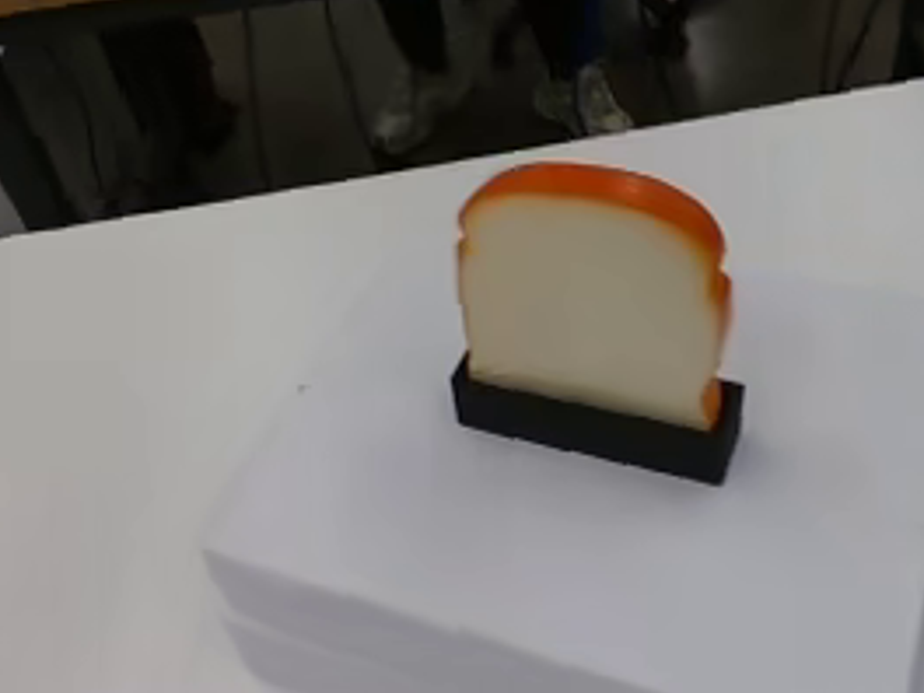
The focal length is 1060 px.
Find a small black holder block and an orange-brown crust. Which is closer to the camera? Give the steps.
Small black holder block: pixel (596, 421), depth ≈ 42.7 cm
Orange-brown crust: pixel (600, 187), depth ≈ 35.8 cm
Comparison: 35.8 < 42.7
Answer: orange-brown crust
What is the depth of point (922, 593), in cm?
38.1
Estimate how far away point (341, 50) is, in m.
2.568
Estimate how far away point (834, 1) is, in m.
2.411
